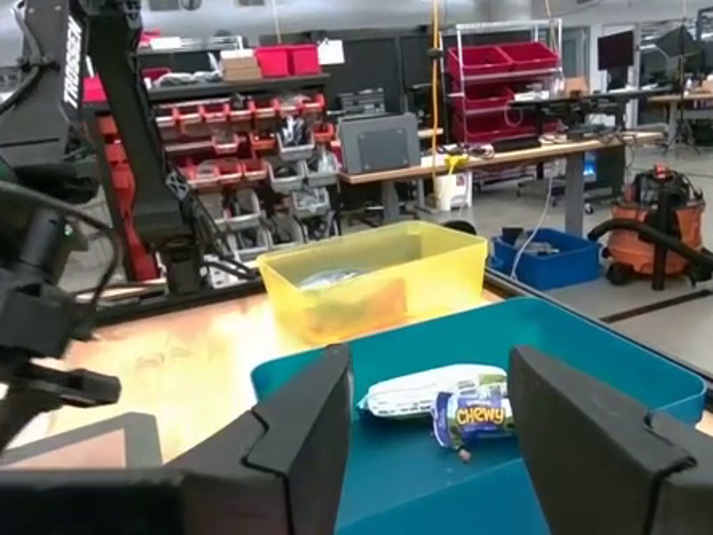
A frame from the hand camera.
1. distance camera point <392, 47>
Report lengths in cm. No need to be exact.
roughly 373 centimetres
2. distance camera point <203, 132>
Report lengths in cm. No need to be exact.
roughly 232 centimetres
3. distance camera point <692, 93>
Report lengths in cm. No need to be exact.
roughly 427 centimetres
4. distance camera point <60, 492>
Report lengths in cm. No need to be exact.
roughly 4 centimetres
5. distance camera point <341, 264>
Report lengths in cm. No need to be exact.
roughly 77 centimetres
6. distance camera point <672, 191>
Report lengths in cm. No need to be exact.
roughly 259 centimetres
